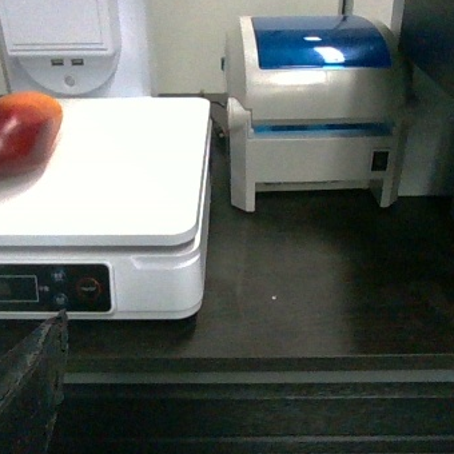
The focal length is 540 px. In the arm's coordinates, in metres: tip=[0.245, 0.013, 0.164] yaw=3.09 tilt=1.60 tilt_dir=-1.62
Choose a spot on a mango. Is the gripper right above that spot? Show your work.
Mango: at (11, 136)
Where the gripper would land: below the image
Gap right in the image ≈ -0.176 m
Gap up in the image ≈ 0.294 m
Image right, in the arm's axes = (cos(yaw), sin(yaw)) = (cos(3.09), sin(3.09)) = (-0.999, 0.052)
Image up, in the arm's axes = (-sin(yaw), cos(yaw)) = (-0.052, -0.999)
Move = gap right × image right + gap up × image up = -0.176 × (-0.999, 0.052) + 0.294 × (-0.052, -0.999) = (0.161, -0.303) m
Goal = tip + move = (0.245, 0.013) + (0.161, -0.303) = (0.406, -0.290) m
Distance to move = √(0.161² + (-0.303)²) = 0.343 m
Lined up (within 0.02 m)? 0.343 ≥ 0.02, so no
